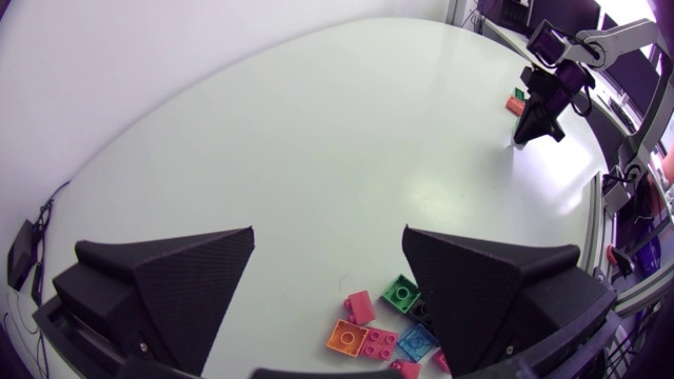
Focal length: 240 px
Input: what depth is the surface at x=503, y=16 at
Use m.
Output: 0.820
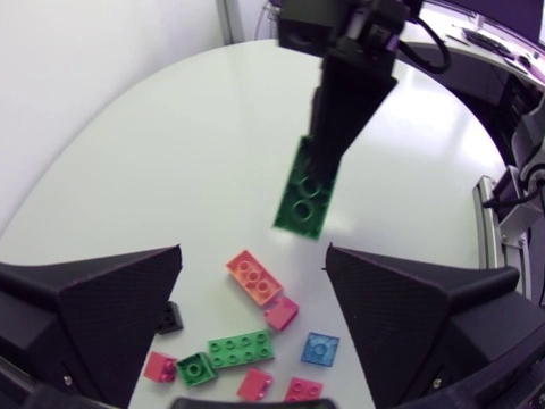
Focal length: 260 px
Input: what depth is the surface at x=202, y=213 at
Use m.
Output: 0.350
